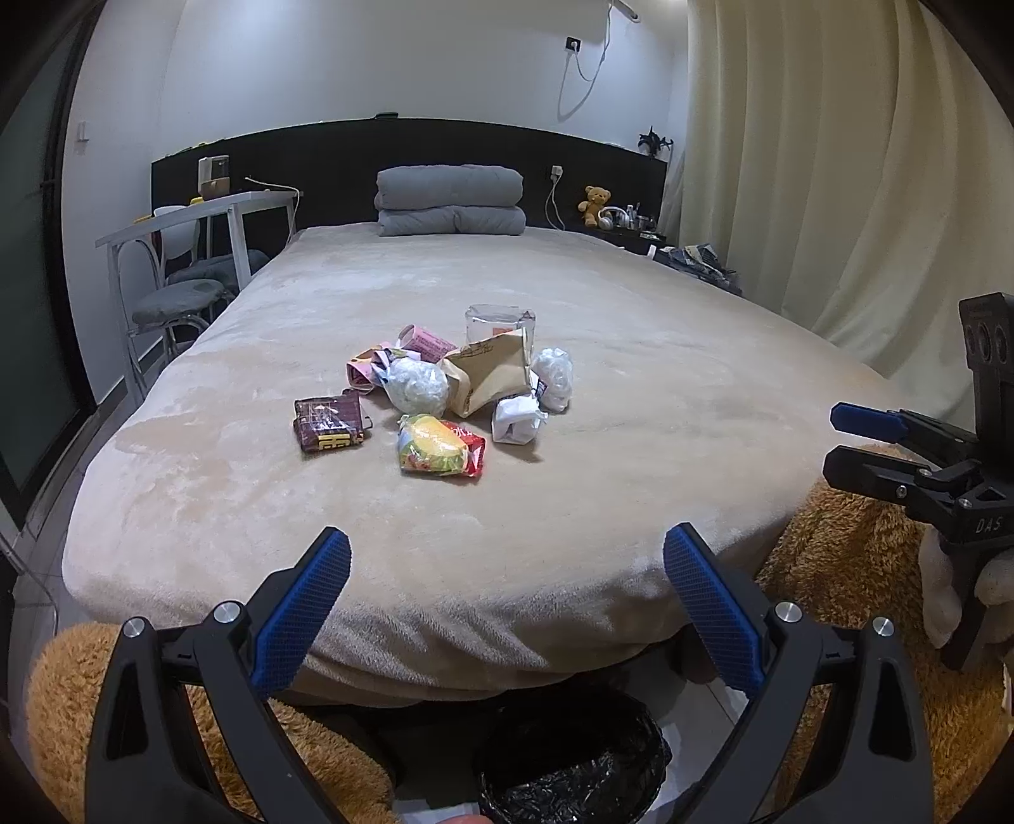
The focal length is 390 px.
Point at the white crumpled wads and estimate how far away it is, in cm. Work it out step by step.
Pixel: (552, 378)
Edges: (552, 348), (552, 412)
Span in pixels = 412 - 348 = 64 px
True span ≈ 6.1 cm
Depth = focal length · true span / span in pixels = 390 · 6.1 / 64 = 37.2 cm
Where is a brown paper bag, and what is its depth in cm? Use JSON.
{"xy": [492, 374], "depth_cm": 32.5}
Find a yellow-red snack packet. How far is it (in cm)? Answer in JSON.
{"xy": [441, 452], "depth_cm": 27.7}
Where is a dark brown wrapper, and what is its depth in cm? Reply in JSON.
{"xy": [330, 423], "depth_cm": 28.2}
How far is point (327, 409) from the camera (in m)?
0.289
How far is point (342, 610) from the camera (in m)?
0.188
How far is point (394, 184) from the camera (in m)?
1.308
